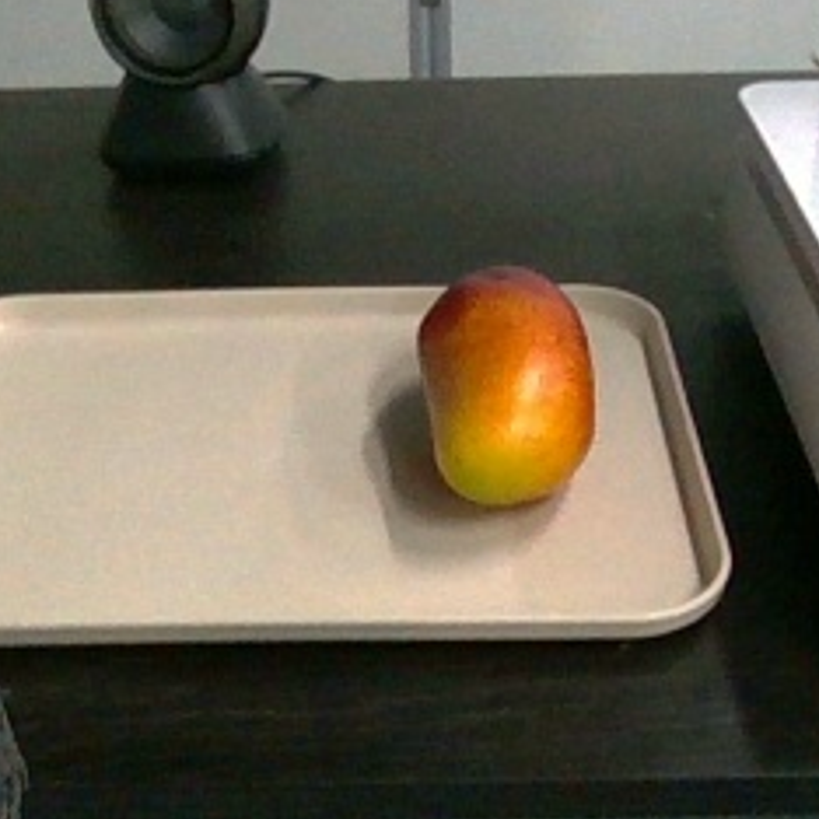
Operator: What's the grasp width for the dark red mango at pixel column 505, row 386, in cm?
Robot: Just about 5.7 cm.
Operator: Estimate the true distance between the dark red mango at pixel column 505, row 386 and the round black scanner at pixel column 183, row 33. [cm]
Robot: I'd say 36.3 cm.
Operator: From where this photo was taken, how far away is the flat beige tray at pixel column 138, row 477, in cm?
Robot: Roughly 50.1 cm from the viewpoint.
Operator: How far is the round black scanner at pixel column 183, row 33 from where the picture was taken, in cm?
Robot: Maybe 72.7 cm.
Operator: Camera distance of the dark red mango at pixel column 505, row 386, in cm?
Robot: It's 45.7 cm away.
